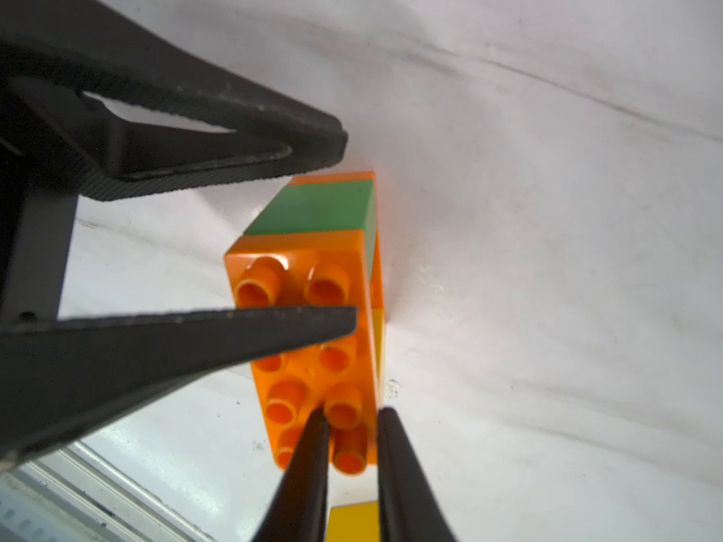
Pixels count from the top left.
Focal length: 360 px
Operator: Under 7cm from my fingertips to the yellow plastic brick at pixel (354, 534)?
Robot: No
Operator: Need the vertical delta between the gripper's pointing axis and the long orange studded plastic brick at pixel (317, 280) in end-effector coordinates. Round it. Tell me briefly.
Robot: 5cm up.
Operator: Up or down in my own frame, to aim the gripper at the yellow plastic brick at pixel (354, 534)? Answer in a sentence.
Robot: Move down.
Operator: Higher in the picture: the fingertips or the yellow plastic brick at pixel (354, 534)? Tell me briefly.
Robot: The fingertips are higher in the picture.
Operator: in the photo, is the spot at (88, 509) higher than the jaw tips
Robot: No.
